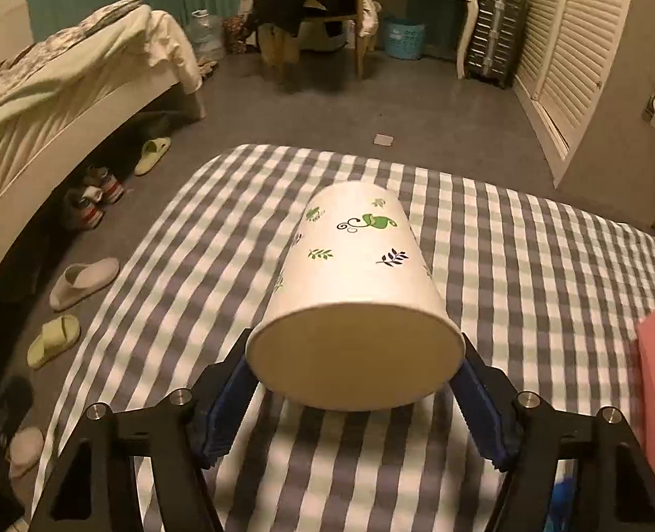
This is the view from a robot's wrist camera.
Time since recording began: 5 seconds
Prompt: Tell me the distance from the viewpoint to the cup at <355, 303>.
Response: 72 mm.

Prompt: Estimate how far the cup at <355, 303> lies from the checked desk at <533, 267> in the physical scene.
Response: 153 mm.

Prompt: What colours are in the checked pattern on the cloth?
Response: Grey and white

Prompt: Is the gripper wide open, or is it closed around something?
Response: Closed around a paper cup

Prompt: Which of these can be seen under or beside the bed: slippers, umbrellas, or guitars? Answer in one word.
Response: Slippers

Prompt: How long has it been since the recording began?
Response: It has been 5 seconds since the recording began.

